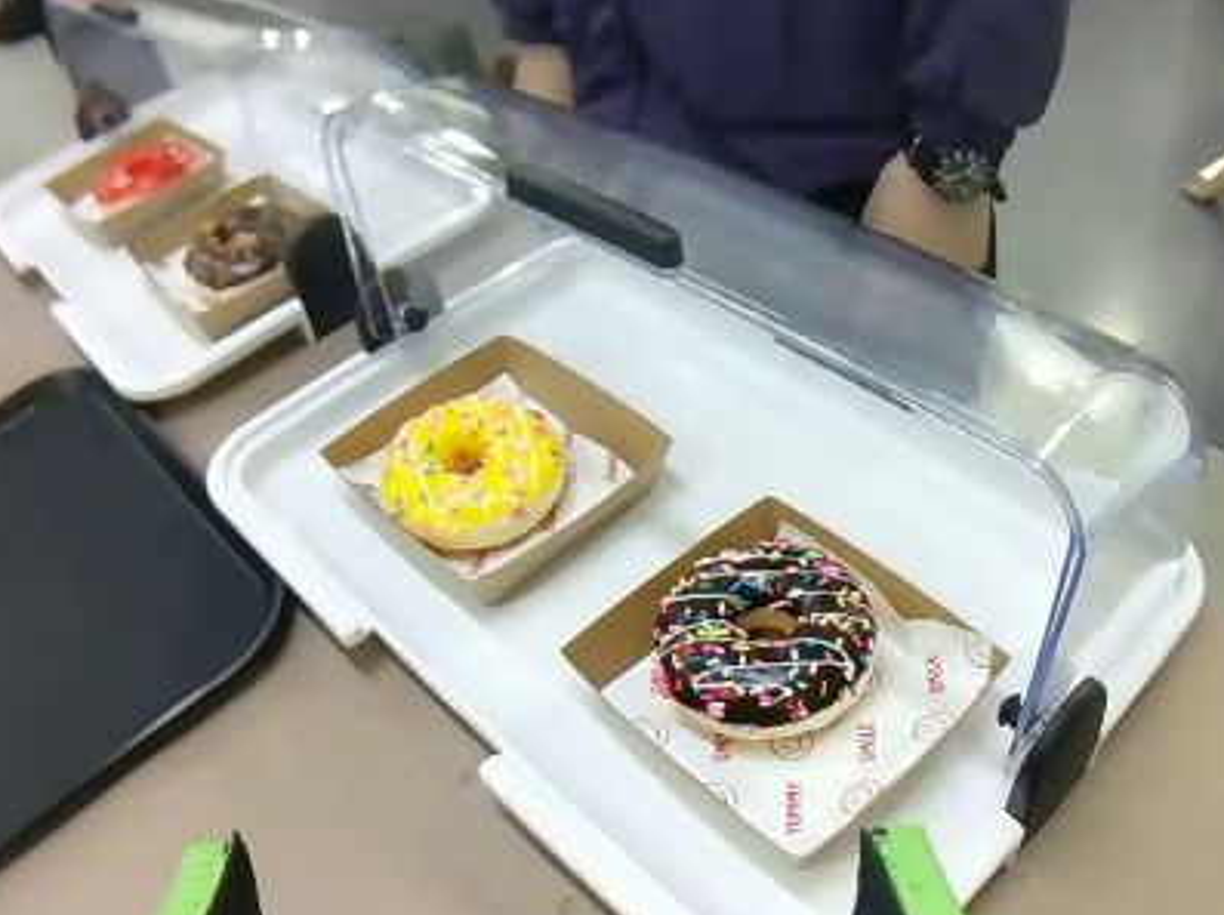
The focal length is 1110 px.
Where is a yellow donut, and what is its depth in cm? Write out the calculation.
Location: (473, 482)
Opposite edges: (383, 474), (565, 474)
Size in the image = 565 − 383 = 182 px
Real size ≈ 9.2 cm
Distance = focal length × real size ÷ size in the image = 1110 × 9.2 ÷ 182 = 56.1 cm
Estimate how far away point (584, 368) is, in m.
0.653
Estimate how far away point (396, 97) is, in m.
0.533
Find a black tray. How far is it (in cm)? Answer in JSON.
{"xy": [32, 605], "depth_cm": 56.9}
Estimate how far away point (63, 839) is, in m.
0.463
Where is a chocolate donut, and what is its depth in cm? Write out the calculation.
Location: (766, 630)
Opposite edges: (658, 639), (874, 639)
Size in the image = 874 − 658 = 216 px
Real size ≈ 9.0 cm
Distance = focal length × real size ÷ size in the image = 1110 × 9.0 ÷ 216 = 46.2 cm
